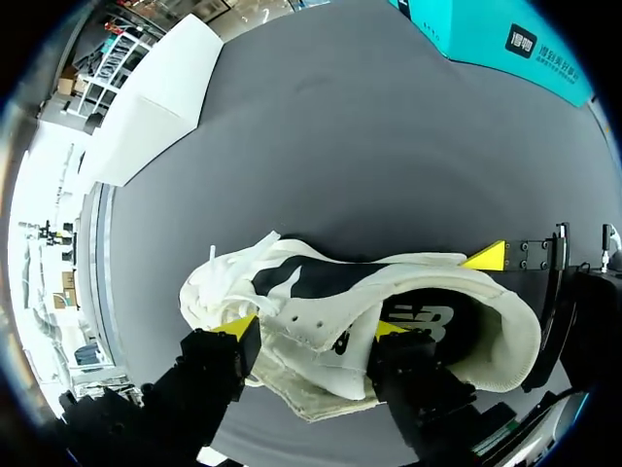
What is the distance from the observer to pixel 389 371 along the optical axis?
0.204ft

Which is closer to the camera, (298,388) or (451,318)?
(298,388)

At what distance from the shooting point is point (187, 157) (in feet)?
0.89

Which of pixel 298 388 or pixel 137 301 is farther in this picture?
pixel 137 301

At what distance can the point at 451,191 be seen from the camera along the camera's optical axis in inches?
5.88

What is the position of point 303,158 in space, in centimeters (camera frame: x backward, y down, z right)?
(-20.0, -8.3, -0.6)

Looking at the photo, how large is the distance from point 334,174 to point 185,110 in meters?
0.27

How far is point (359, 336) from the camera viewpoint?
8.0 centimetres

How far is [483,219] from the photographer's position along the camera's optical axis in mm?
137

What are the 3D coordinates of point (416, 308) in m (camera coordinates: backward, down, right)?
(-0.124, 0.049, 0.075)

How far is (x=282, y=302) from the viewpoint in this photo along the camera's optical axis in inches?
4.40

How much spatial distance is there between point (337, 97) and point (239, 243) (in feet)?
0.66

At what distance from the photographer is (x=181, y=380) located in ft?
0.17

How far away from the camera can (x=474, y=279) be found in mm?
80

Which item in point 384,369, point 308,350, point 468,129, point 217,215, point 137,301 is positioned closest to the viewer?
point 384,369

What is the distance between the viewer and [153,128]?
0.23m

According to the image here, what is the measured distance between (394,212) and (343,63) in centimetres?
20.6

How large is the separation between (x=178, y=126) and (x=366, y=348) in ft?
1.24

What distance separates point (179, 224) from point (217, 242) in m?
0.09

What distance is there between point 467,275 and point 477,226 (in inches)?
3.65

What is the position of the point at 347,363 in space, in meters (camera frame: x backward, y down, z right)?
(-0.076, 0.054, 0.016)

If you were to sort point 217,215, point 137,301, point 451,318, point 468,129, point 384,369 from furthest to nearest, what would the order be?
point 137,301
point 217,215
point 468,129
point 451,318
point 384,369
